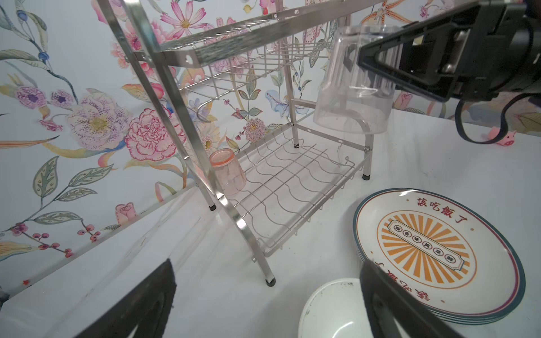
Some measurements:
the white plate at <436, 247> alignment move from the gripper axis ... Right by 26.8 centimetres, down by 15.5 centimetres.
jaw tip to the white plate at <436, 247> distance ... 34.3 centimetres.
